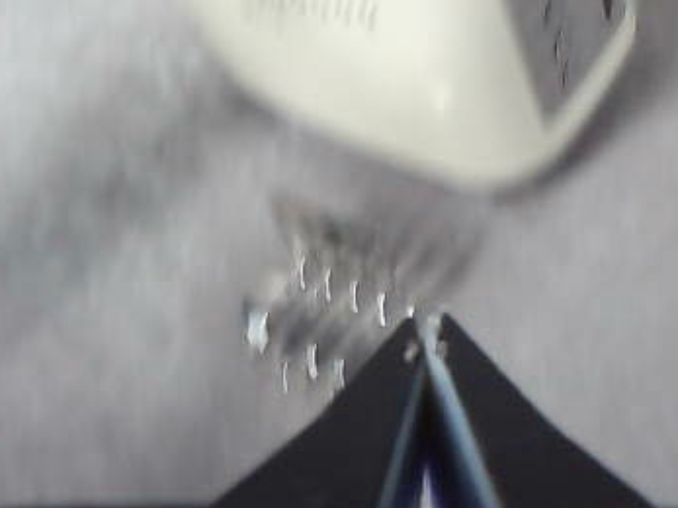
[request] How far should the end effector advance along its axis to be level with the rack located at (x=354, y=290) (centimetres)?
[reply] 31.1
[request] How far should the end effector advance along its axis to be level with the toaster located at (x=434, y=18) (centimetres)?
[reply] 25.5
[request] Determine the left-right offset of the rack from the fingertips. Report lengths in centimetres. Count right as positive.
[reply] -4.0
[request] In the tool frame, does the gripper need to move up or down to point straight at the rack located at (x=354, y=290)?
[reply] down
